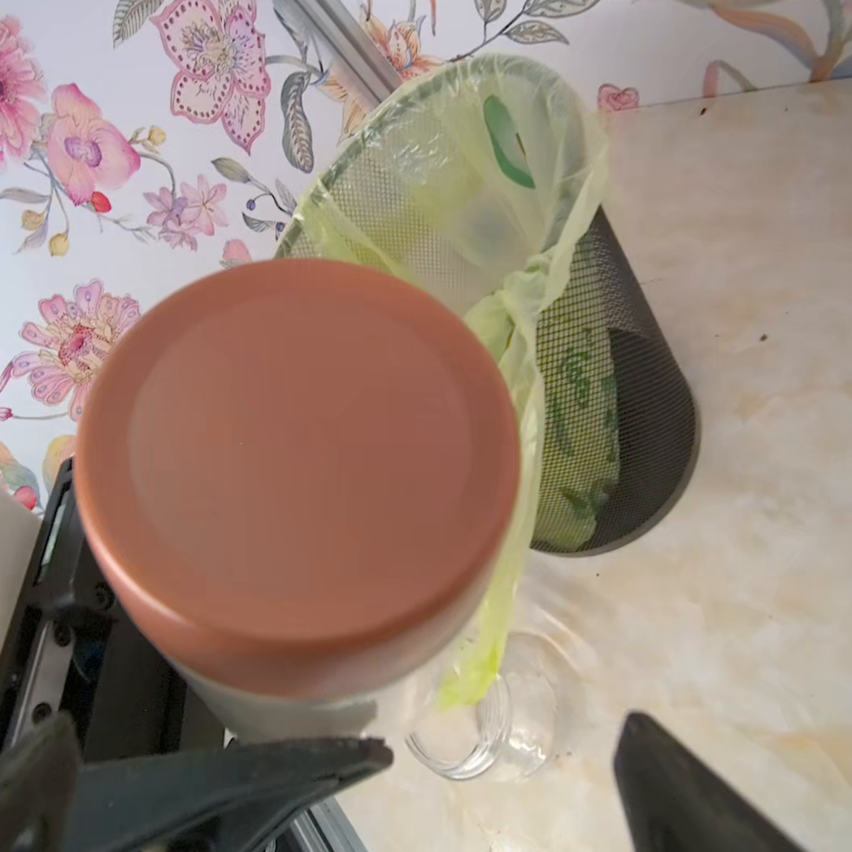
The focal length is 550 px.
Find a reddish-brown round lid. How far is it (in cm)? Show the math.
Position in the image: (322, 364)
Edge pixels: (91, 544), (511, 404)
Size in pixels = √((511 − 91)² + (544 − 404)²) = 443 px
Real size ≈ 7.3 cm
Distance = focal length × real size ÷ size in pixels = 550 × 7.3 ÷ 443 = 9.1 cm
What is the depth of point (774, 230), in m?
0.418
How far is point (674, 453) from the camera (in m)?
0.399
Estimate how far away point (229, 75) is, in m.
0.633
